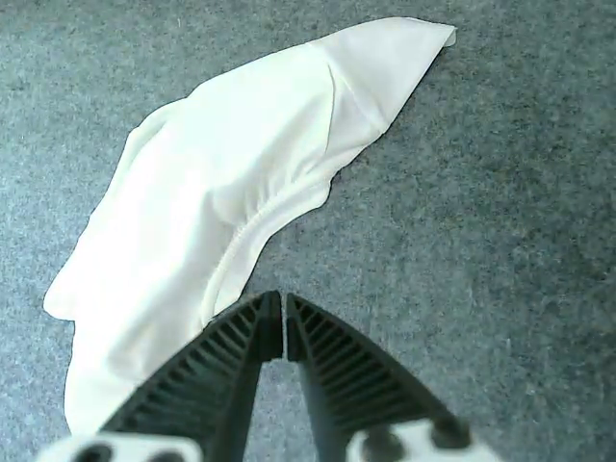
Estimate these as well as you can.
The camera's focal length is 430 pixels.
**Question:** Where along the depth axis is point 291,180, counting from the camera? In mm, please. Answer in a sentence.
**Answer:** The scene depth at point 291,180 is 306 mm.

**Question:** what is distance of point 151,33 to the camera
In mm, please. Answer in a sentence.
**Answer:** Point 151,33 sits 369 mm from the camera.

**Question:** how far apart point 32,333 and point 151,33
In mm, please. Answer in a sentence.
**Answer:** Measured in 3D, the distance from point 32,333 to point 151,33 is 268 mm.

**Question:** For the log: distance between point 278,15 and point 312,239? In mm, please. Tell me briefly.
**Answer:** Straight-line distance, point 278,15 to point 312,239: 181 mm.

**Question:** Tell me how far into the scene point 32,333 sits, measured from the camera. In mm, please. Answer in a sentence.
**Answer:** The camera is separated from point 32,333 by 356 mm.

**Question:** From the camera, how far is point 108,286? In mm, please. Answer in a sentence.
**Answer:** The camera is separated from point 108,286 by 281 mm.

**Question:** Distance from camera: which is greater, point 79,107 or point 312,239? Answer in a sentence.
**Answer:** Of point 79,107 and point 312,239, the more remote from the camera is point 79,107.

**Question:** Depth estimate for point 278,15, please. In mm, please. Answer in a sentence.
**Answer:** Point 278,15 sits 346 mm from the camera.

